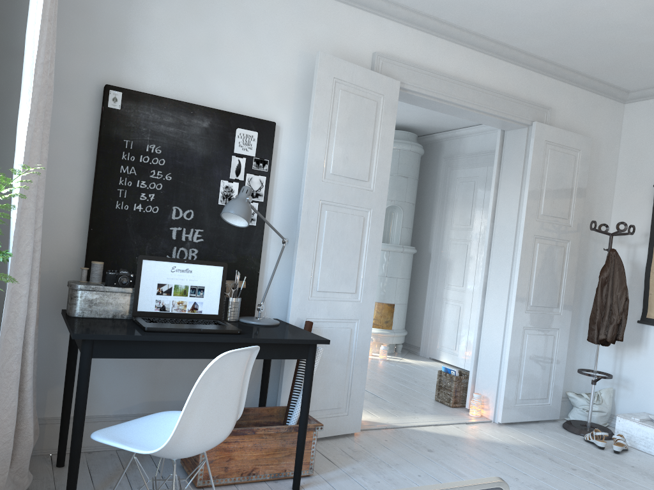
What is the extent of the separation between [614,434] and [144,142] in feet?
12.9

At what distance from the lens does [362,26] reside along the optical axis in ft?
11.9

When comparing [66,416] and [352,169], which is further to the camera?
[352,169]

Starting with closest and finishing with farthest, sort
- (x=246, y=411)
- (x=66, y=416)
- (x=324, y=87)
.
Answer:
(x=66, y=416) < (x=246, y=411) < (x=324, y=87)

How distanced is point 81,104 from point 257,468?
2.05 meters

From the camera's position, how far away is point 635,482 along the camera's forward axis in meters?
3.44

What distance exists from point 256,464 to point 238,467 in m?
0.09

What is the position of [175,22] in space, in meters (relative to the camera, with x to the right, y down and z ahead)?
(-0.82, -1.27, 3.08)

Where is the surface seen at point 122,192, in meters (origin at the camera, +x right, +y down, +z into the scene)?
(-1.06, -0.33, 2.95)

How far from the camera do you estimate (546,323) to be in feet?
14.8

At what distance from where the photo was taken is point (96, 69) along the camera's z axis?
2.91 meters

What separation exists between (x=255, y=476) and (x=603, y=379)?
11.2ft

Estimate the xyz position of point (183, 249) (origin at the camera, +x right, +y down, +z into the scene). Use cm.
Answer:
(-79, -3, 312)

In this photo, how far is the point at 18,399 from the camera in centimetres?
223

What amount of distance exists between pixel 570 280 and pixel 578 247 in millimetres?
278

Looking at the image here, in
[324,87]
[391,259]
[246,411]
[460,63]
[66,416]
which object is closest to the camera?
[66,416]

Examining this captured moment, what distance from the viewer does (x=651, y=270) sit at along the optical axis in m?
4.56

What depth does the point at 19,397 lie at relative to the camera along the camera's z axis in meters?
2.22

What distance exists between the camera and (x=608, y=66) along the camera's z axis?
14.1 ft

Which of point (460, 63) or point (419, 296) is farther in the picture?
point (419, 296)

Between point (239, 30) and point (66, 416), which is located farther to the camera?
point (239, 30)

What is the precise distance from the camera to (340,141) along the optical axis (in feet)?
11.3

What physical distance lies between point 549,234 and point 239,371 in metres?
3.24
